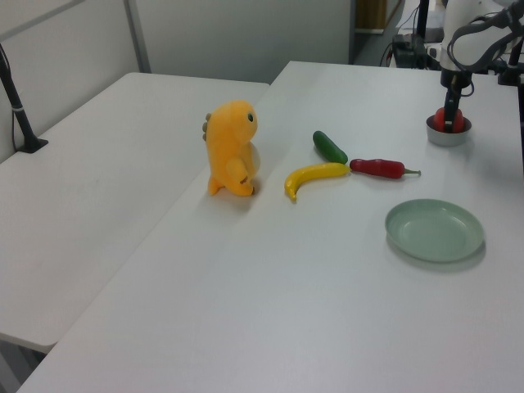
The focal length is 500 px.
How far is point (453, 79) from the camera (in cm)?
125.0
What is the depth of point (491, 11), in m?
1.111
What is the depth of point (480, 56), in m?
1.066
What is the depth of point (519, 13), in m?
0.976
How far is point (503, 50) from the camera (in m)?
1.090
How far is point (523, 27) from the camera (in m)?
0.984
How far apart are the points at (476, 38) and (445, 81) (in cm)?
22.0
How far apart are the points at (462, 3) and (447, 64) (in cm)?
15.0
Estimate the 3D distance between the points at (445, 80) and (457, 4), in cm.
19.5
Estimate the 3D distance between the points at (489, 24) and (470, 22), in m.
0.128
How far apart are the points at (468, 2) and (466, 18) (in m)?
0.036
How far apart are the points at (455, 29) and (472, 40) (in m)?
0.121
